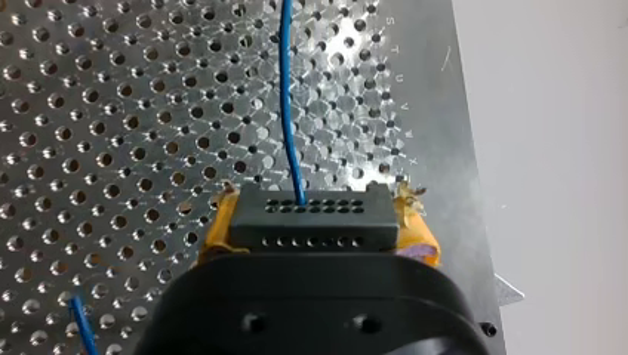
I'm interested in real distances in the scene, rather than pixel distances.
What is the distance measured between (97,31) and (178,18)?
0.052m

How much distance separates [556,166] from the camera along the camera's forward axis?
2.501 ft

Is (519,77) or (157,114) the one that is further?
(519,77)

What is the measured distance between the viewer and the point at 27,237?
0.934ft

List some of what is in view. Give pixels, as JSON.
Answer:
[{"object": "blue cable", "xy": [288, 111]}, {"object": "black connector", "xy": [311, 215]}]

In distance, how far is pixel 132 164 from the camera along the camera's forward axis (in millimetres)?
295

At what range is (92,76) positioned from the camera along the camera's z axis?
28.8cm

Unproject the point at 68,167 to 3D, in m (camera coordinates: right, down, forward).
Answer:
(-0.160, -0.014, 0.290)

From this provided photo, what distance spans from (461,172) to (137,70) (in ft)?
0.800

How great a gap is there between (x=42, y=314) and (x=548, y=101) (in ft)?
2.459

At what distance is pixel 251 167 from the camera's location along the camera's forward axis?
0.311 metres

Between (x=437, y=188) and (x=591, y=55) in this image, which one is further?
(x=591, y=55)

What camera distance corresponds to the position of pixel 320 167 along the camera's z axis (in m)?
0.322

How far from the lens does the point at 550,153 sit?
29.74 inches

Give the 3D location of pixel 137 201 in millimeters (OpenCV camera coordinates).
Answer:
(-119, 8, 298)

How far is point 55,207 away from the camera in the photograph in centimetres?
28.7

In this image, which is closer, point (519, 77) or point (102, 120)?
point (102, 120)

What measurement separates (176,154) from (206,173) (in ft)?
0.076
